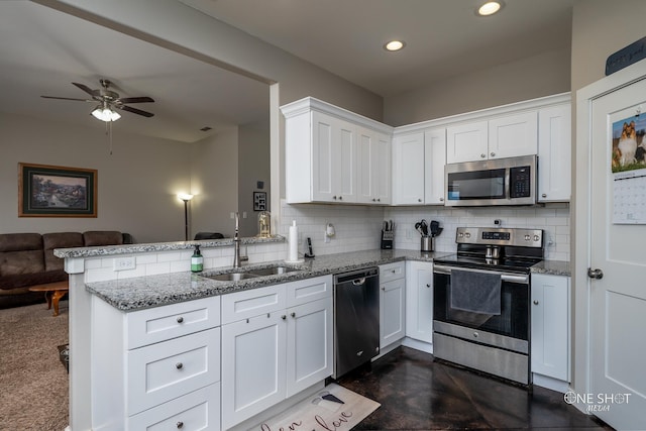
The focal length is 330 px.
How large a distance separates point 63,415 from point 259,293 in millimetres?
1584

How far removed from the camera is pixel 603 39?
6.98 ft

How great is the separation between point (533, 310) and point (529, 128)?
1.49 m

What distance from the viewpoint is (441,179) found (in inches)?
131

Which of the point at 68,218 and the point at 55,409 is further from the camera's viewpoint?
the point at 68,218

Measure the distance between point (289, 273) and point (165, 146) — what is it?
235 inches

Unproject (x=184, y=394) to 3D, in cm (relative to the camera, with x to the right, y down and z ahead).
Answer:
(-69, 89, 164)

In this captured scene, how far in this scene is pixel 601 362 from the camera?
2092 millimetres

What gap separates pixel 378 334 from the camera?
2.85 meters

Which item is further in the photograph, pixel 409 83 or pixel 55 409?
pixel 409 83

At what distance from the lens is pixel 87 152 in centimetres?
602

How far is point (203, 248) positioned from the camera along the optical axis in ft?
7.89

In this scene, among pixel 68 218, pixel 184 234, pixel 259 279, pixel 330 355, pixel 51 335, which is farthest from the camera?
pixel 184 234

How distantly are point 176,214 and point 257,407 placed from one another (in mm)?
5984

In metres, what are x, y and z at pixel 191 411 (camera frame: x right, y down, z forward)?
(-0.67, 1.00, 1.68)

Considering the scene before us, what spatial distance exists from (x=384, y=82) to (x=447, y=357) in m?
2.92

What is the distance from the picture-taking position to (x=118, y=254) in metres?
1.98

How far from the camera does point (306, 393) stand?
236 cm

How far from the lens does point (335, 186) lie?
2996 mm

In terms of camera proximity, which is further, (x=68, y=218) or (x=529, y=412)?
(x=68, y=218)

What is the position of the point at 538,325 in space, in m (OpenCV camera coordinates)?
(1.62, 0.82, 2.47)

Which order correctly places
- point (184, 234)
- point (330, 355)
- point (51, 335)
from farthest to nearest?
point (184, 234) → point (51, 335) → point (330, 355)

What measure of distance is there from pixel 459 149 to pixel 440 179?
0.33 metres
